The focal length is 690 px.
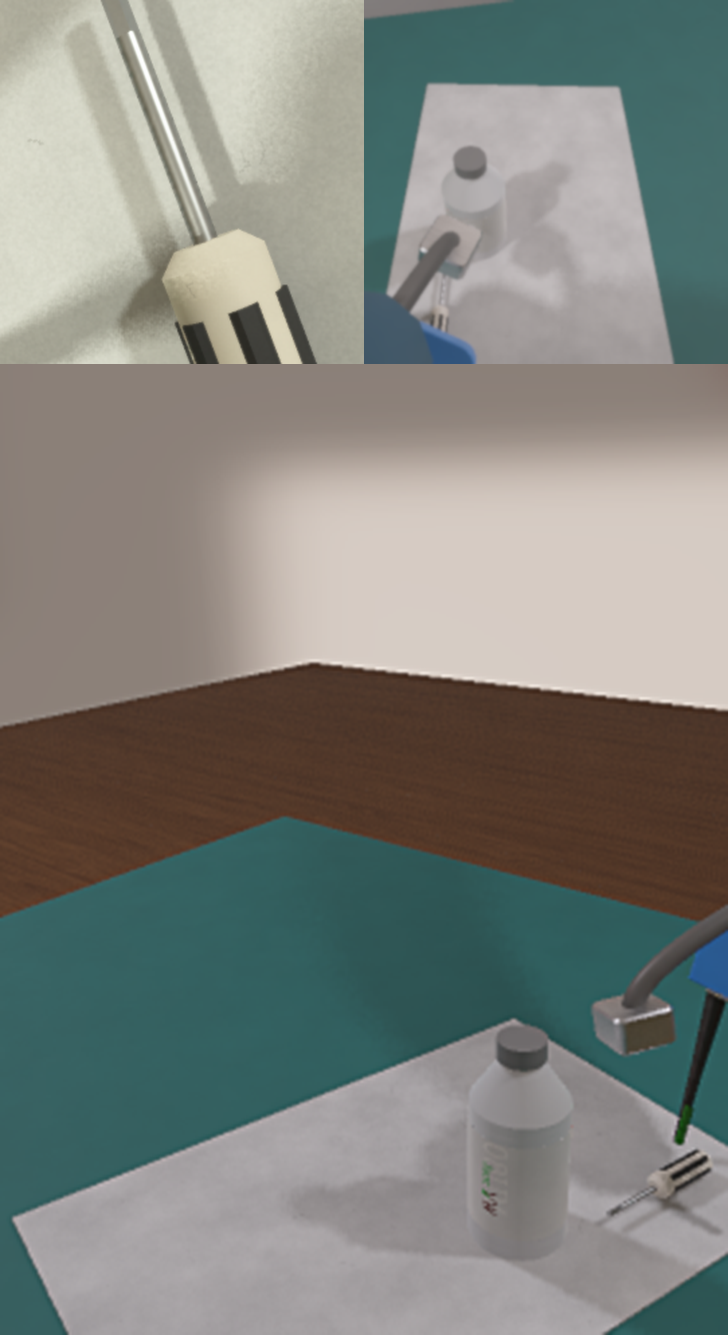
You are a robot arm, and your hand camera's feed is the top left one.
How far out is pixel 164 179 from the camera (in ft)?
0.363

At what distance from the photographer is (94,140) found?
0.113m

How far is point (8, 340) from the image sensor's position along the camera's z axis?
0.383 feet

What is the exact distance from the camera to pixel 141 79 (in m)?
0.100

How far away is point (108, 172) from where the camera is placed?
11.3cm

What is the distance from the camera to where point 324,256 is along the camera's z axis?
0.106 metres

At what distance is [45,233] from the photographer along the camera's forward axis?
4.53 inches

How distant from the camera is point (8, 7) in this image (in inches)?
4.54
